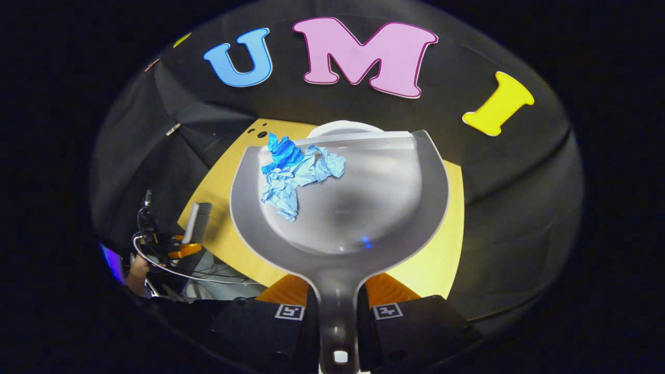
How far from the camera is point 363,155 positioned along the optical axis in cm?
16.7

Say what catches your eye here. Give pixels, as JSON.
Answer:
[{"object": "dustpan", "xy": [364, 208]}]

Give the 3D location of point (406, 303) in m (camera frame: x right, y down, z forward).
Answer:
(0.036, 0.064, 0.059)

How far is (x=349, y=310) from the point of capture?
7.2cm

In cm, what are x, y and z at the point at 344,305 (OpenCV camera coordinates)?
(0.6, 7.6, 7.6)

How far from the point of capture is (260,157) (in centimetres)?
17.4

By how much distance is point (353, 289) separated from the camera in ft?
0.29

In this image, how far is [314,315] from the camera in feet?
0.20

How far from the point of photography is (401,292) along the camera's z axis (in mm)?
77

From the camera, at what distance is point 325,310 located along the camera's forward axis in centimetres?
7.2

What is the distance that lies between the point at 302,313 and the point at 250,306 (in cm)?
2.7

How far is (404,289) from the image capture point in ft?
0.26
